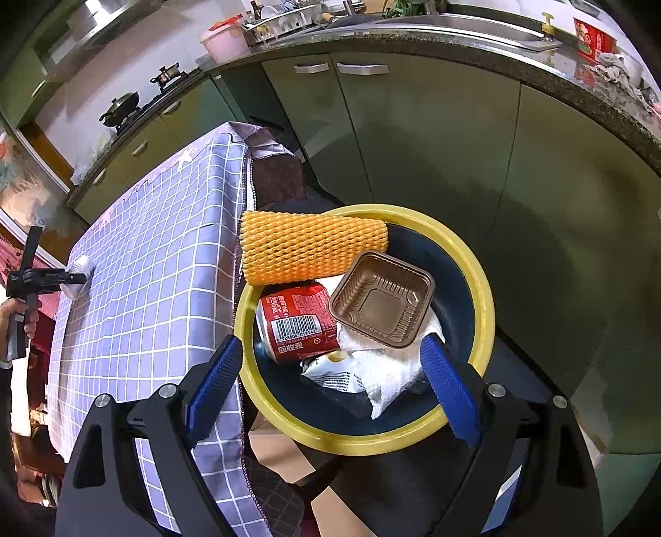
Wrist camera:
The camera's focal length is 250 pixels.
camera to the spot at 320,464 distance pls
A) 35.2 centimeters
B) 67.4 centimeters
B
camera to the yellow-rimmed bin at 481,289 distance pls
A) 18.1 centimeters
B) 30.6 centimeters
A
camera to the spot at 507,371 distance pls
A) 63.4 centimeters
B) 163.4 centimeters
C) 101.8 centimeters
A
camera to the spot at 460,220 distance pls
A) 25.1 centimeters
B) 51.1 centimeters
C) 212.1 centimeters
D) 104.1 centimeters
B
camera to the spot at 284,77 distance pls
A) 95.3 centimeters
B) 61.4 centimeters
B
camera to the spot at 530,226 distance pls
A) 17.6 centimeters
B) 62.6 centimeters
C) 33.2 centimeters
C
